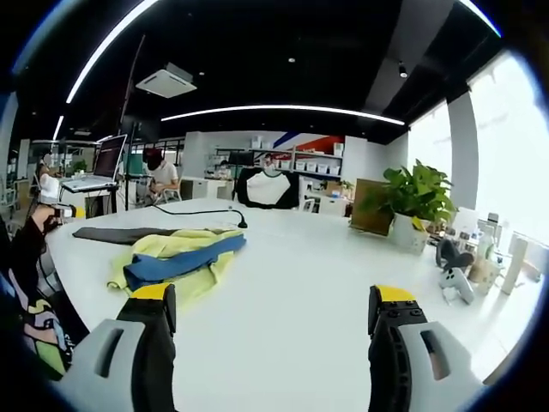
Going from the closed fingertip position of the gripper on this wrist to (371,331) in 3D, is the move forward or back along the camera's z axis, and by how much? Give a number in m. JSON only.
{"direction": "back", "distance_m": 0.057}

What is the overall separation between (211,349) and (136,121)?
7.831 ft

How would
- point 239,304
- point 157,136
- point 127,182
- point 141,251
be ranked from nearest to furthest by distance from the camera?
point 239,304 → point 141,251 → point 127,182 → point 157,136

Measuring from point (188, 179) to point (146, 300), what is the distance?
3.991m

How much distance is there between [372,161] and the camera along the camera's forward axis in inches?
184.78

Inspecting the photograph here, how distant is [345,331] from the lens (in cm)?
19.7

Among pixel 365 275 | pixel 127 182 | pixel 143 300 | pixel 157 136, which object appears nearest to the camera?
pixel 143 300

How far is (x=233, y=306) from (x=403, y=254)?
58.5 cm

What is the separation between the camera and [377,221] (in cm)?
77.2

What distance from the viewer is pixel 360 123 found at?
4271mm

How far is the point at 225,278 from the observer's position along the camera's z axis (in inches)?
12.52

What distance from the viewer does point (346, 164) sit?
4853 mm

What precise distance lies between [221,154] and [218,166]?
1.541ft

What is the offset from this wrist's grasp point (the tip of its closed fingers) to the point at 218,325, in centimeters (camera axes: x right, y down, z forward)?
(-8.4, 10.6, 6.7)

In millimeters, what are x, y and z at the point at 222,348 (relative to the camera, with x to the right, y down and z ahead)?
(-59, 169, 156)

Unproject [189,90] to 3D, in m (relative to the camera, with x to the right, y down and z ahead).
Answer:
(-1.609, -2.201, 2.687)

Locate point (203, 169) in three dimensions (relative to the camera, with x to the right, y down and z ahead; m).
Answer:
(-2.506, -1.292, 6.133)

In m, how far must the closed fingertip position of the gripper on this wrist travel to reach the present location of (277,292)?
0.196

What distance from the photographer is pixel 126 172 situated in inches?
58.82

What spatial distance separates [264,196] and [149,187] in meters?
1.785

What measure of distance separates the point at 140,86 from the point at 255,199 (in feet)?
10.743

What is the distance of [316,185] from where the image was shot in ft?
11.854

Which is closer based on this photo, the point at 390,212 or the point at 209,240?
the point at 209,240

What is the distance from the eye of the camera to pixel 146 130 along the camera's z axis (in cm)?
167.3

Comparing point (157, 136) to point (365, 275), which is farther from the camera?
point (157, 136)

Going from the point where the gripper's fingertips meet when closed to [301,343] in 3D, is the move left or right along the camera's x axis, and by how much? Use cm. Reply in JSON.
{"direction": "right", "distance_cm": 2.5}

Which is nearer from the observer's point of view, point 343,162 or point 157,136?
point 157,136
